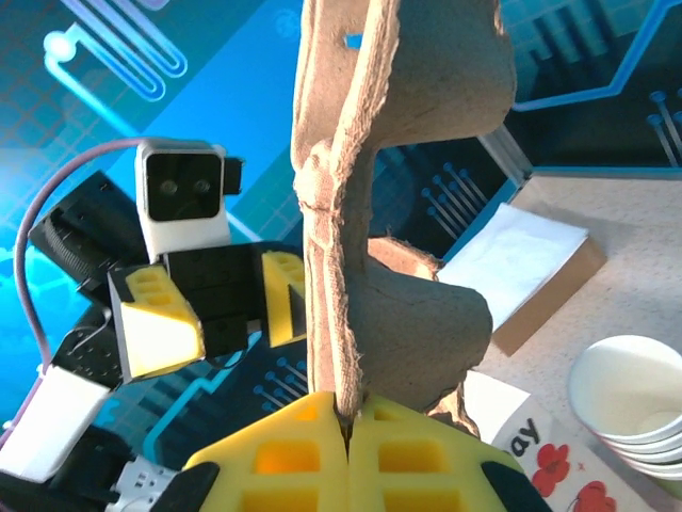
viewer distance to the spot at pixel (159,172): 8.8 inches
distance from camera to the spot at pixel (20,484): 16.3 inches
the spot at pixel (324,316) depth from viewpoint: 3.6 inches
depth at the spot at pixel (134,211): 11.8 inches
the spot at pixel (492,458) depth from viewpoint: 2.5 inches
sensor-to-spot at pixel (588,116) distance: 27.4 inches
the spot at pixel (164,200) range from camera: 9.2 inches
